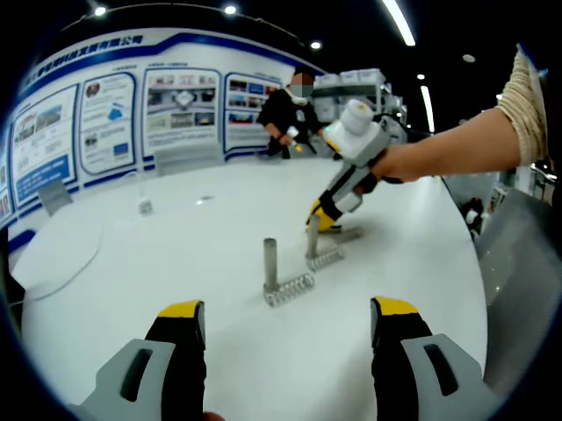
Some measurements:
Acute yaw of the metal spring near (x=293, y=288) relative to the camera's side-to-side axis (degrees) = 34
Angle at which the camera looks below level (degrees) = 22
